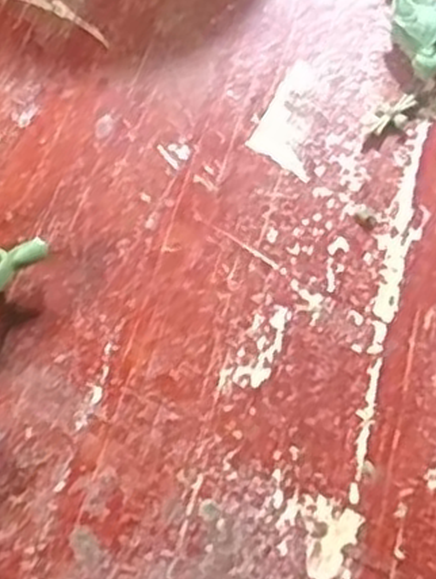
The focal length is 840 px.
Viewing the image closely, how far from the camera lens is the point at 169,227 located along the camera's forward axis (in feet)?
0.703

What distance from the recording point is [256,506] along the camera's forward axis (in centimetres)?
20.1

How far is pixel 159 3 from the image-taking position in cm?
22.8

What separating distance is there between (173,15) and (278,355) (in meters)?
0.097

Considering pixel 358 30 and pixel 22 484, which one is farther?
pixel 358 30

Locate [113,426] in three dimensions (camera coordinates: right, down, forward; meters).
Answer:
(-0.025, 0.031, 0.204)

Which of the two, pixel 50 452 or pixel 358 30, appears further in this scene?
pixel 358 30

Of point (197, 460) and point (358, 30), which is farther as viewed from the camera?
point (358, 30)

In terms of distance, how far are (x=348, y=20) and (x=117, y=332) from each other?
4.18 inches

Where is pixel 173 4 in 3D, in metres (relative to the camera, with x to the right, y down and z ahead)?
(-0.012, -0.080, 0.227)

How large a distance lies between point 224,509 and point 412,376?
0.054 m

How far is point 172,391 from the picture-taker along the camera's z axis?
206mm

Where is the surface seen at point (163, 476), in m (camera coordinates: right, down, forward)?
(-0.013, 0.042, 0.202)

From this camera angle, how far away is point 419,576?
0.198 m

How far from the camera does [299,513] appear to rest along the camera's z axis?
201 mm

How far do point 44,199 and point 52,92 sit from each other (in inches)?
1.20

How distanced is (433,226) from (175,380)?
0.076 metres

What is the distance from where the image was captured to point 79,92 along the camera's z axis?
0.222 metres

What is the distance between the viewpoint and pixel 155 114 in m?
0.221

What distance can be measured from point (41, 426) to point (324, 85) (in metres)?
0.113

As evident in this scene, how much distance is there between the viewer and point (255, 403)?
0.206 m
